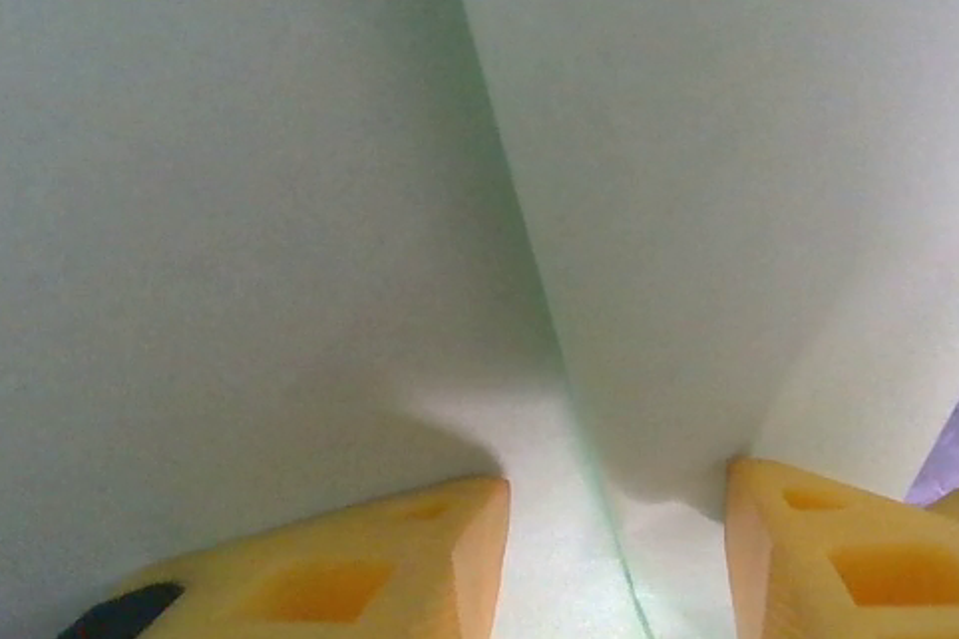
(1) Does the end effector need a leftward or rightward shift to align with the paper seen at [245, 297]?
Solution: left
